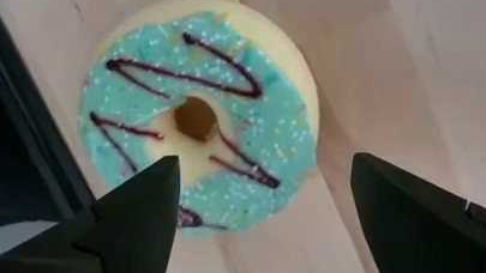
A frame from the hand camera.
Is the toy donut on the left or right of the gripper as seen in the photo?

left

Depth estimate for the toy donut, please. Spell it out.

twelve centimetres

